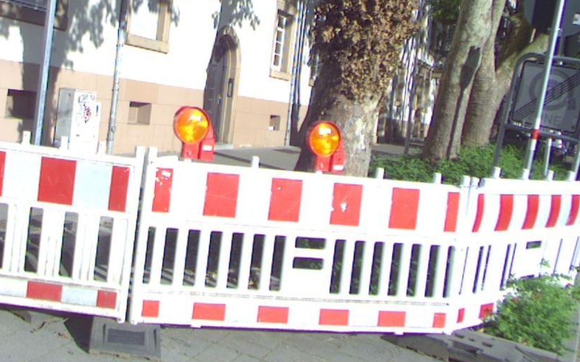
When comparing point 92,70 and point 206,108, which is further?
point 206,108

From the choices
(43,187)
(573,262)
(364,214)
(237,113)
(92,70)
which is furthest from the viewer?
(237,113)

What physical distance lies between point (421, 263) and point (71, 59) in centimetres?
741

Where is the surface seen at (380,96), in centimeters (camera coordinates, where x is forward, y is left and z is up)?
(683, -81, 78)

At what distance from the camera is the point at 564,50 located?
11097mm

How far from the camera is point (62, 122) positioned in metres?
10.8

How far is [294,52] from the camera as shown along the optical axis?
823 inches

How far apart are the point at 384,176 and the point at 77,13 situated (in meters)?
5.67

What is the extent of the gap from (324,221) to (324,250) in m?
1.16

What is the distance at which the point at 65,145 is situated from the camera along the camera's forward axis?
1084cm

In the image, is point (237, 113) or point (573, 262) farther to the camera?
point (237, 113)

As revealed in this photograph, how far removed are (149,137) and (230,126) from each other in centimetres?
396

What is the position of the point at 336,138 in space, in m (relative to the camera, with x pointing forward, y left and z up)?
(6.76, -0.41, 0.40)

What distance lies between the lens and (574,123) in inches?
280

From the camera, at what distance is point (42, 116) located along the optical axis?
10.5 m

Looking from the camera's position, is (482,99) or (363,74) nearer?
(363,74)

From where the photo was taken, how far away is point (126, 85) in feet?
41.6

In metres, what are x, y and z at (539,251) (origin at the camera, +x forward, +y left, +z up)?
(6.60, -2.05, -0.55)

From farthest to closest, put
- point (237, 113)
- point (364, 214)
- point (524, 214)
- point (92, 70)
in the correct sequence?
point (237, 113), point (92, 70), point (524, 214), point (364, 214)

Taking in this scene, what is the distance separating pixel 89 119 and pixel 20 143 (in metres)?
1.38

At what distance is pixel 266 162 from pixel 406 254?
34.1 ft

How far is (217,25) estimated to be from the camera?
52.0ft

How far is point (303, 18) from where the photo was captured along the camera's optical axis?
69.7 feet
